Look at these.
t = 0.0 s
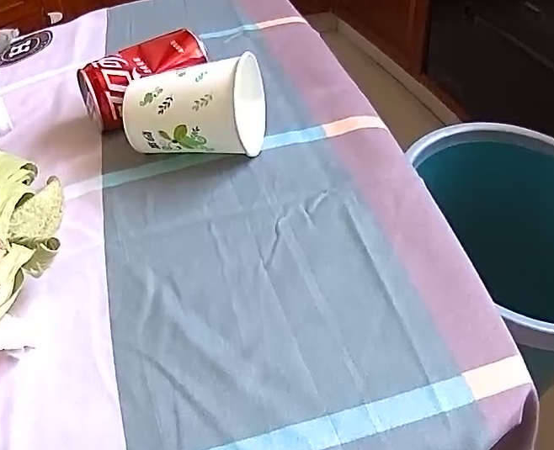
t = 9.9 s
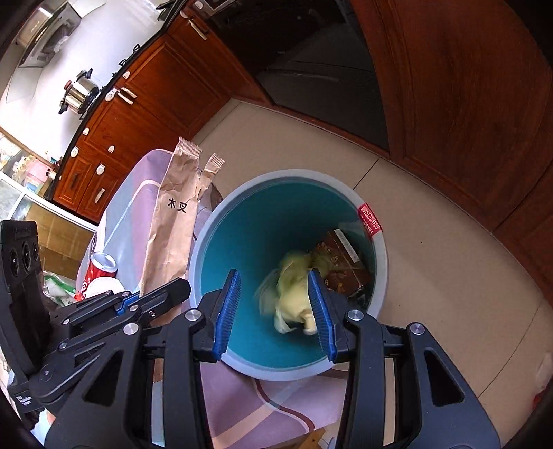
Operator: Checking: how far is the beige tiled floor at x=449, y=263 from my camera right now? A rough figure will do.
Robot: 0.43 m
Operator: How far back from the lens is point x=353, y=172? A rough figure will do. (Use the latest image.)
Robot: 0.68 m
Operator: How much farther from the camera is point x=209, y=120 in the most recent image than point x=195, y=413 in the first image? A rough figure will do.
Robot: 1.01 m
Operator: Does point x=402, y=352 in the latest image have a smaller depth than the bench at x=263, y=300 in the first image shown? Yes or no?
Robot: yes
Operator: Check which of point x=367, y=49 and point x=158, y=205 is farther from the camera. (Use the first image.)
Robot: point x=367, y=49
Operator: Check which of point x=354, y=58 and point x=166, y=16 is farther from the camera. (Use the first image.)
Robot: point x=354, y=58
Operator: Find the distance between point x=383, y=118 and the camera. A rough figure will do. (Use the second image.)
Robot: 0.42 m
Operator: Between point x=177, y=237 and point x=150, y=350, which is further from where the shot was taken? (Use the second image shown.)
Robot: point x=177, y=237
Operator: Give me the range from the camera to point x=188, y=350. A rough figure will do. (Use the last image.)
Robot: 0.06 m
